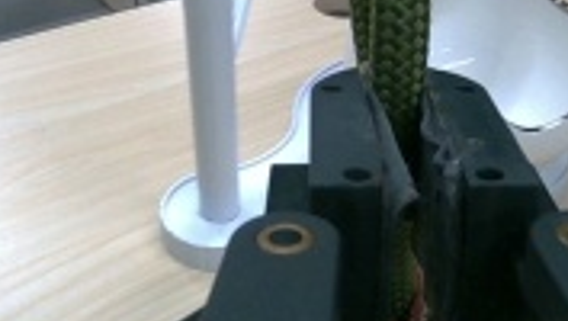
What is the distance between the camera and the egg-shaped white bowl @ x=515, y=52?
399 millimetres
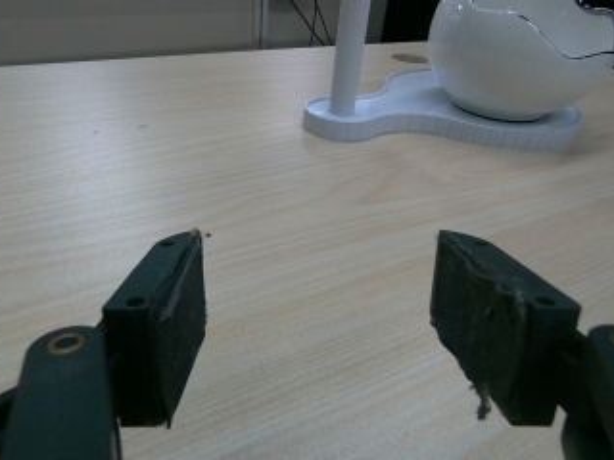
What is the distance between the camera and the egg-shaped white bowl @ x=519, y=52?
286 millimetres
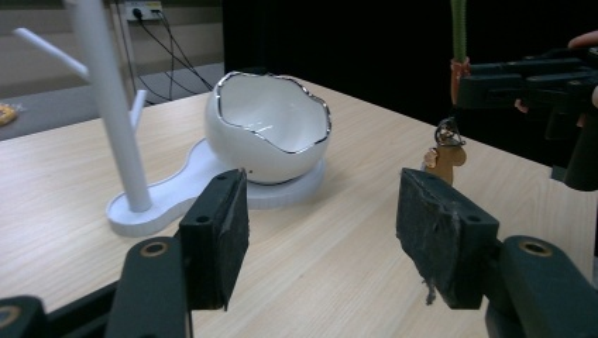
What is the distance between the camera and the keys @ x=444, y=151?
264 millimetres
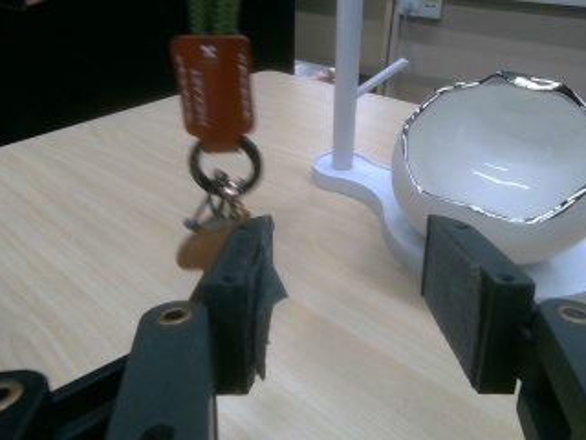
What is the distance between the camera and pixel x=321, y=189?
370 millimetres
